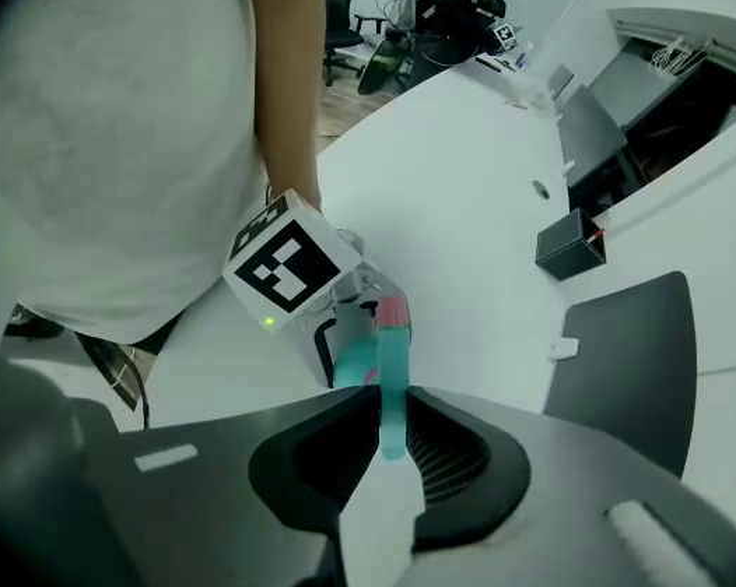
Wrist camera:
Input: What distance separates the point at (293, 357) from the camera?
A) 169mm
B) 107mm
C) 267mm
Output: C)
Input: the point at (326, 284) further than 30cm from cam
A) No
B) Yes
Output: A)
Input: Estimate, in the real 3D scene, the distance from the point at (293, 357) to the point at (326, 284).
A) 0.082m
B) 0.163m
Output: B)
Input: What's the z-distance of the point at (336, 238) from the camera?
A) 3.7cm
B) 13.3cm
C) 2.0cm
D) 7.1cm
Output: B)
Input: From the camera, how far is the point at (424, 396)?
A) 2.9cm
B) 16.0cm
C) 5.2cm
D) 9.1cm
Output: D)
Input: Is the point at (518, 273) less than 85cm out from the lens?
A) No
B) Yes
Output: B)
